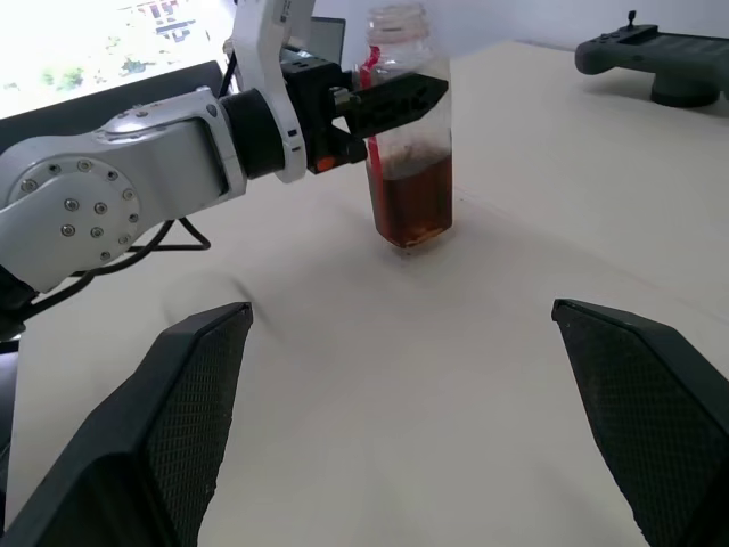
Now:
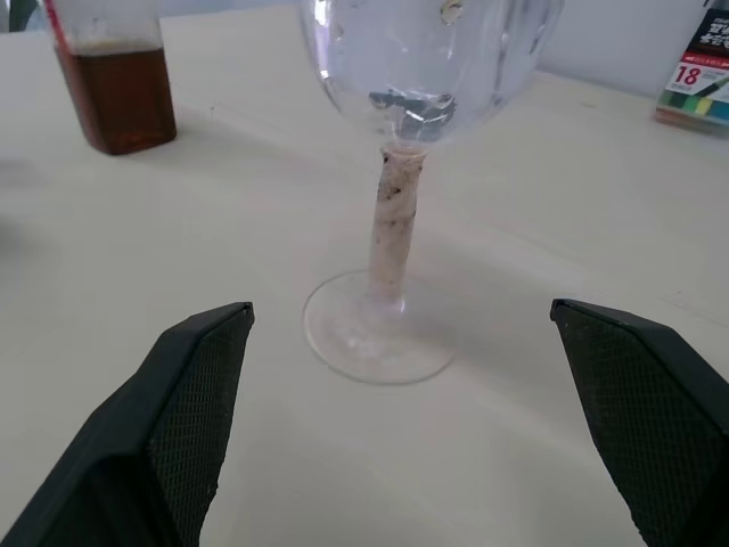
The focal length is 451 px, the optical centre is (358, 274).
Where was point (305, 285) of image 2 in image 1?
hidden
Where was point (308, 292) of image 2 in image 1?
hidden
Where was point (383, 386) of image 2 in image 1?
out of view
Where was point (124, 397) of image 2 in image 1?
on the gripper
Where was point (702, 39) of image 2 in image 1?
out of view
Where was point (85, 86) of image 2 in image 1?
[390, 199]
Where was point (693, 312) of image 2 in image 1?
out of view
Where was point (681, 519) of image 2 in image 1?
on the gripper
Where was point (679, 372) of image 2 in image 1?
on the gripper
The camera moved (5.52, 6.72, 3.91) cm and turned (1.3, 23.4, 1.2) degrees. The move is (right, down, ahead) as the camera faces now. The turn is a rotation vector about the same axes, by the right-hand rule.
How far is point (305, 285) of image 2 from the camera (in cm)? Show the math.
In image 1: hidden, so can't triangulate
Estimated depth ~ 20.5 cm
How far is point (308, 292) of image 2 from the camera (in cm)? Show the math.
In image 1: hidden, so can't triangulate
Estimated depth ~ 20.2 cm
